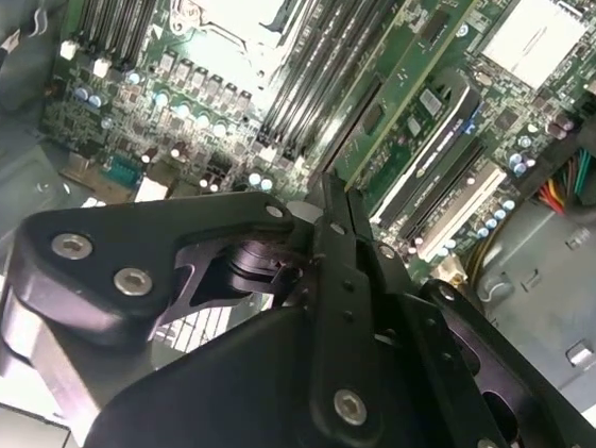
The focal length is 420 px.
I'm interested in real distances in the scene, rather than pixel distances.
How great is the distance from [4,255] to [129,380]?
184 mm

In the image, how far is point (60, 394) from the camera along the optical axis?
0.072 metres

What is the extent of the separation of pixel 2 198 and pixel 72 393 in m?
0.190

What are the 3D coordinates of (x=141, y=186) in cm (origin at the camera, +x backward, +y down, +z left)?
(-28.2, -2.5, 10.4)

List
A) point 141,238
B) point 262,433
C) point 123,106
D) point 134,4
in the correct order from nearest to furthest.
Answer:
point 262,433, point 141,238, point 134,4, point 123,106

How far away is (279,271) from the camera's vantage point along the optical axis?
119 millimetres

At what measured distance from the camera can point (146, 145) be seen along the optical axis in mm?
297

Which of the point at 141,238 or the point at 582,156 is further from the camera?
the point at 582,156

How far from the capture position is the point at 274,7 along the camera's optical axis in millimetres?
240

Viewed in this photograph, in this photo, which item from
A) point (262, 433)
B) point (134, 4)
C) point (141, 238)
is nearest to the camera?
point (262, 433)

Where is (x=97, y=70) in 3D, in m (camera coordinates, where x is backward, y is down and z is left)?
(-0.253, -0.092, 0.120)

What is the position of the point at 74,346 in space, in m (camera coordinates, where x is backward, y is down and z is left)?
(-0.070, 0.020, 0.037)

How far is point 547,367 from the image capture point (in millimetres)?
231

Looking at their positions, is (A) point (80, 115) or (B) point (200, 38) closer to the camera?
(B) point (200, 38)

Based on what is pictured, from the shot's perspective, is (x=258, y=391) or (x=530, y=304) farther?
(x=530, y=304)

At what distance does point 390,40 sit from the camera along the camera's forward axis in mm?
252

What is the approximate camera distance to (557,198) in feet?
0.854

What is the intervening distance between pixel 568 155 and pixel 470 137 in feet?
0.199

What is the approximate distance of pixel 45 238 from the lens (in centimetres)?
7.4

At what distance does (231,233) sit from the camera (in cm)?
10.2

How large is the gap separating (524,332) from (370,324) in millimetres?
216

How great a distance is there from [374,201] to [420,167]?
0.103ft

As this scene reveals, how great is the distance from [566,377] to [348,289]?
0.191m
